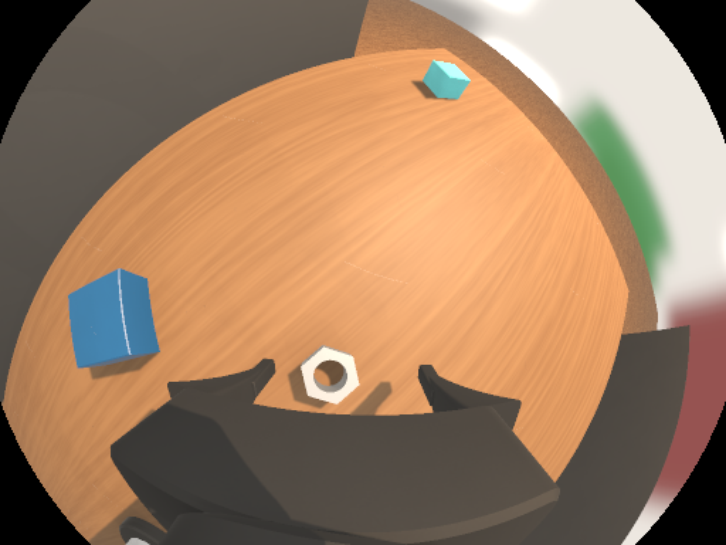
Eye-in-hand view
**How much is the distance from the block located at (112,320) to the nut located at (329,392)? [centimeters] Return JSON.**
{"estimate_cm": 15.0}

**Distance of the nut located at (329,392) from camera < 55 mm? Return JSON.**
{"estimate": false}

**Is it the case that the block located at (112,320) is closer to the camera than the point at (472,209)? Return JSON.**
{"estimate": true}

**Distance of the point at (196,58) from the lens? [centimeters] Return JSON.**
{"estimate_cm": 22.3}

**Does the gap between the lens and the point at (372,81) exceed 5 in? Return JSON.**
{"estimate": true}

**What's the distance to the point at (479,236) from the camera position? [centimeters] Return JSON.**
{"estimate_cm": 19.9}

